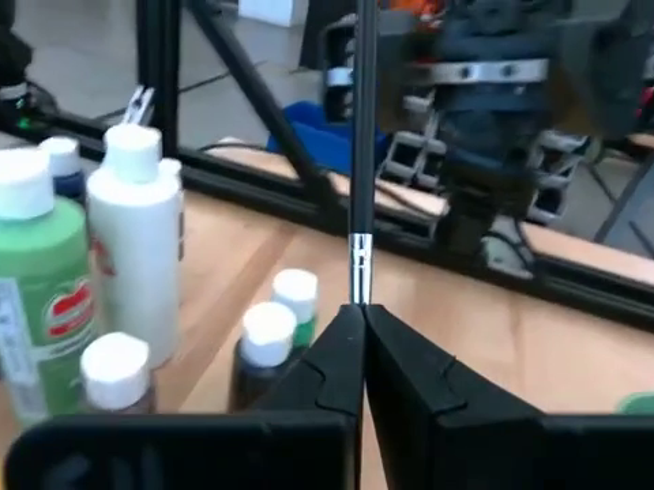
The distance from the camera to the surface at (147, 108) comes out to forty-six centimetres.
In this image, the depth of the surface at (109, 219) is roughly twenty-three centimetres.
Relative to the camera, the surface at (277, 116) sits at a depth of forty-four centimetres.
Ranking the surface at (581, 360) and the surface at (474, 383) by depth, the farther comes out as the surface at (581, 360).
The surface at (583, 296) lies at roughly forty-six centimetres from the camera.
The surface at (544, 40) appears at a camera distance of twenty-one centimetres.
